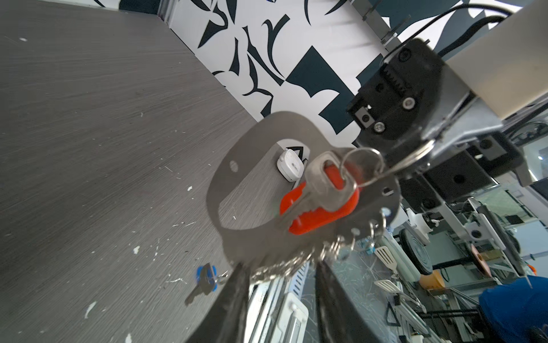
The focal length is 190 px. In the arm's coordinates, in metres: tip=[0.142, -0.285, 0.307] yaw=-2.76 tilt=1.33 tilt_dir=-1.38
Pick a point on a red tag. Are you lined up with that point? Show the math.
Red tag: pixel (321, 219)
Where the gripper would land if lowered vertically: (145, 339)
Gap right in the image ≈ 0.006 m
Gap up in the image ≈ 0.017 m
Image right, in the arm's axes = (cos(yaw), sin(yaw)) = (cos(-2.76), sin(-2.76)) = (-0.928, -0.372)
Image up, in the arm's axes = (-sin(yaw), cos(yaw)) = (0.372, -0.928)
Move = gap right × image right + gap up × image up = 0.006 × (-0.928, -0.372) + 0.017 × (0.372, -0.928) = (0.001, -0.018) m
New position = tip + move = (0.142, -0.285) + (0.001, -0.018) = (0.143, -0.303) m
Length of the move = √(0.001² + (-0.018)²) = 0.018 m
Lined up (within 0.02 m)? 0.018 < 0.02, so yes
